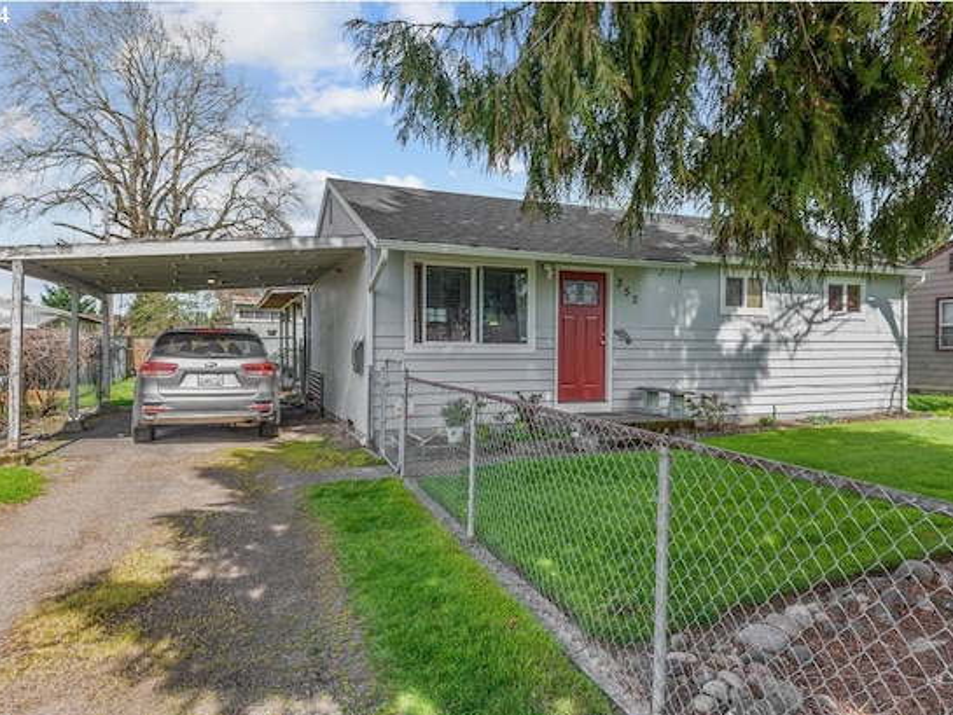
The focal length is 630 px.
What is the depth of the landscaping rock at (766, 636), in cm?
289.8
